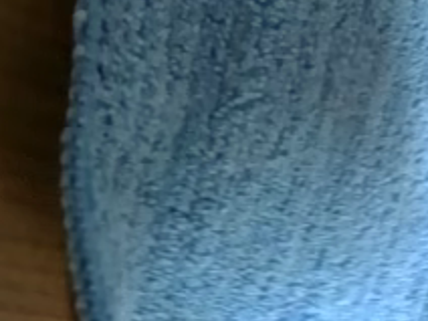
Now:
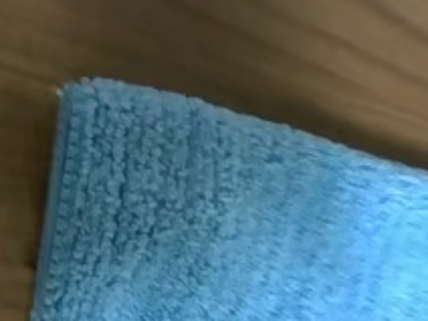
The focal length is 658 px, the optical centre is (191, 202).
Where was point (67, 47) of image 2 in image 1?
out of view
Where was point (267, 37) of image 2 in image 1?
out of view
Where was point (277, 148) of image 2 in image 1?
out of view
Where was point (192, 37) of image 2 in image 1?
out of view
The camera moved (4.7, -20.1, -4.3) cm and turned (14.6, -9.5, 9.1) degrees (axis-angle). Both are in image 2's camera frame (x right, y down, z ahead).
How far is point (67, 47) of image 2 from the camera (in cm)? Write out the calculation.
Same point in image 1: out of view, so can't triangulate
Depth: about 16.3 cm
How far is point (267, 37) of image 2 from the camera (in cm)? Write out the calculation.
Same point in image 1: out of view, so can't triangulate
Depth: about 18.7 cm
